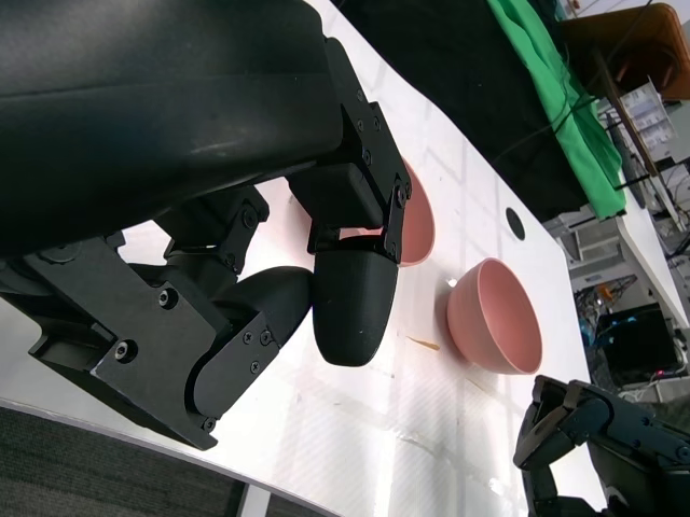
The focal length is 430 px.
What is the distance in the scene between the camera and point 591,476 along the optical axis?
1.796 feet

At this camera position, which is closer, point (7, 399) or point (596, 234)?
point (7, 399)

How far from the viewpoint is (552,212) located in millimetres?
1097

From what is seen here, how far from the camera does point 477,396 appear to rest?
0.431 m

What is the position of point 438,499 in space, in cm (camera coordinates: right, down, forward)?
(6.9, 19.2, 33.7)

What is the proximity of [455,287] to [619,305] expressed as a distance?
2.660 m

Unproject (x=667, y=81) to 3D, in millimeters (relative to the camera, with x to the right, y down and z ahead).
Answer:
(708, -397, 945)

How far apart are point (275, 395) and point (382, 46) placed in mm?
746

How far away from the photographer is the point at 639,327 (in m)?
2.308

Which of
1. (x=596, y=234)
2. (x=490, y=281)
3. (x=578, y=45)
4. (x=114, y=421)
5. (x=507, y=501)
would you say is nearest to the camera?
(x=114, y=421)

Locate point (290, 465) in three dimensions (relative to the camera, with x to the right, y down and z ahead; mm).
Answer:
(-37, 126, 258)

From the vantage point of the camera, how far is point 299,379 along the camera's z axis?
285 mm

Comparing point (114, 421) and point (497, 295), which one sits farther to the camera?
point (497, 295)

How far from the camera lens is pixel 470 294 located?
0.402m

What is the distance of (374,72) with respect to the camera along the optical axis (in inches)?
21.00

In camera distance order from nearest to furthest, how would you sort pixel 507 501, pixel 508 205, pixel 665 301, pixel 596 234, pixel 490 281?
pixel 507 501 → pixel 490 281 → pixel 508 205 → pixel 665 301 → pixel 596 234

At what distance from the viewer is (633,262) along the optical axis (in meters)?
1.331

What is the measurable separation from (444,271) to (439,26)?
0.536 m

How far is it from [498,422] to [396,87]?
425mm

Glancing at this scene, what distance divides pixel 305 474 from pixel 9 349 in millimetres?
173

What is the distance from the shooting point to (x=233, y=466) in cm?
23.3

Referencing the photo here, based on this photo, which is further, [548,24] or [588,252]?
[588,252]

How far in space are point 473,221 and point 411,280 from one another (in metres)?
0.209
